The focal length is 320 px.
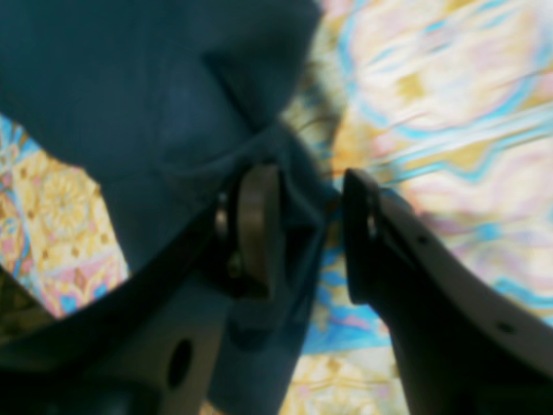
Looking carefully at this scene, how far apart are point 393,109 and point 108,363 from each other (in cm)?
14.3

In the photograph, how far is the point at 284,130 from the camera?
15.5 cm

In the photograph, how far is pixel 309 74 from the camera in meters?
0.156

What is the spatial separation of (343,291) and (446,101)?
10.4 centimetres

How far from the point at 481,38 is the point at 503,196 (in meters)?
0.069

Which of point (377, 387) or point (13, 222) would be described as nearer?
point (377, 387)

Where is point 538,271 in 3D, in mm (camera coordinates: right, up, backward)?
(113, -28, -126)

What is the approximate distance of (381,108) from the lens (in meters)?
0.148

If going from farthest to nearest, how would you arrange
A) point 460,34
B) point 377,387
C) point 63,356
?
point 377,387 > point 460,34 > point 63,356

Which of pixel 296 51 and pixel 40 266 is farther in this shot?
pixel 40 266

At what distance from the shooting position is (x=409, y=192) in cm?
14.6

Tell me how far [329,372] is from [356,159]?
0.117m

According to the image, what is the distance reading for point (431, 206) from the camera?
142 millimetres

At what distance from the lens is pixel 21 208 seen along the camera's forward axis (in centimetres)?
27.3

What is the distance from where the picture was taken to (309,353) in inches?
6.83

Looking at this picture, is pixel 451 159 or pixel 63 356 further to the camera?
pixel 451 159

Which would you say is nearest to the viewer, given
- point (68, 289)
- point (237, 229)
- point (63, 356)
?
point (63, 356)

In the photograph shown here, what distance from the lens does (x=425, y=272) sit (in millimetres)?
65

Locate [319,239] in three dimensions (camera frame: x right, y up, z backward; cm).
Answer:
(2.1, -1.5, -14.8)

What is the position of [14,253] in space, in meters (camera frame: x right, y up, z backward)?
(-0.217, -0.038, -0.282)

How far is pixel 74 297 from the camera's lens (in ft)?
0.835

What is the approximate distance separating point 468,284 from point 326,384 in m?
0.141

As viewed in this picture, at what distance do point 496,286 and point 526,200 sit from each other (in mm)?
40
